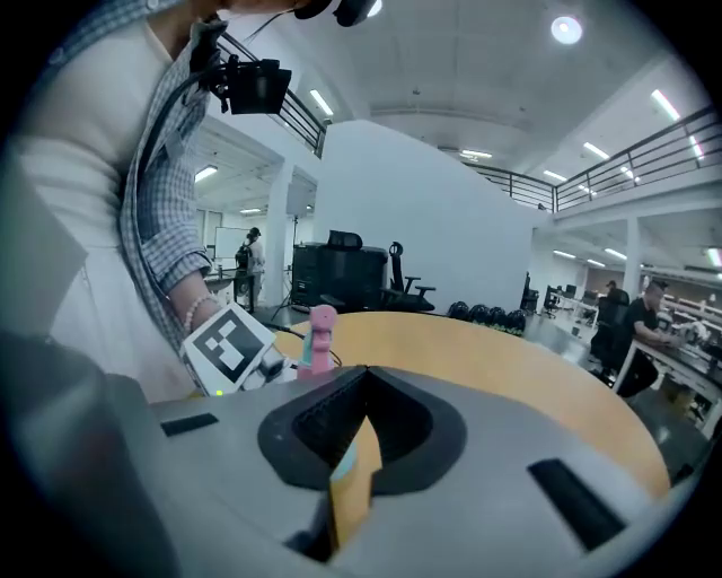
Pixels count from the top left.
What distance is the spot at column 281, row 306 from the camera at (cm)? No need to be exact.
196 cm
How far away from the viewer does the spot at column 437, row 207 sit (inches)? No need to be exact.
86 in
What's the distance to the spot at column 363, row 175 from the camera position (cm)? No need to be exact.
222 cm
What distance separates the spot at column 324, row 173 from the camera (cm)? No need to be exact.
230 cm
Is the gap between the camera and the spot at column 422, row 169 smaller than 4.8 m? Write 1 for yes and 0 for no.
1
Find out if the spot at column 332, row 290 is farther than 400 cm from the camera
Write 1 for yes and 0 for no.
0
